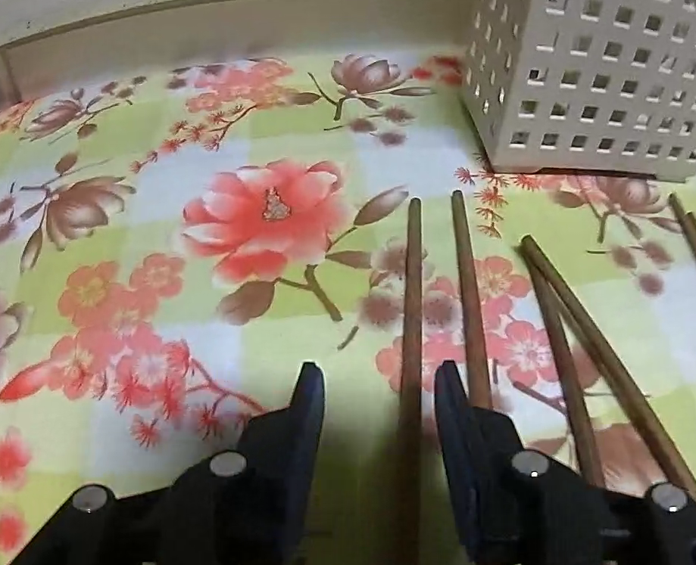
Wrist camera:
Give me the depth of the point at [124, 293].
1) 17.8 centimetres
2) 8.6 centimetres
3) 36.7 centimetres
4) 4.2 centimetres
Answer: 1)
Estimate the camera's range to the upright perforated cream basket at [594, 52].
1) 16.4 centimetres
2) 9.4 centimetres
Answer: 1)
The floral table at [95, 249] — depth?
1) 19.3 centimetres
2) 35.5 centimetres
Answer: 1)
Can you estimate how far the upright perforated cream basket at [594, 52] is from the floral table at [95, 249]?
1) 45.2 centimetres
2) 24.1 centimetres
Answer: 2)
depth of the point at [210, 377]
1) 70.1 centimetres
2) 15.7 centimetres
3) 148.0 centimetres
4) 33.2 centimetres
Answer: 2)
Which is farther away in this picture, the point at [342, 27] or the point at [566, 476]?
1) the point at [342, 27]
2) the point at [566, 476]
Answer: 1)
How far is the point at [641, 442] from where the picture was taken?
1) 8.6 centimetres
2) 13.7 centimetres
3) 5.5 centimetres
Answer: 2)
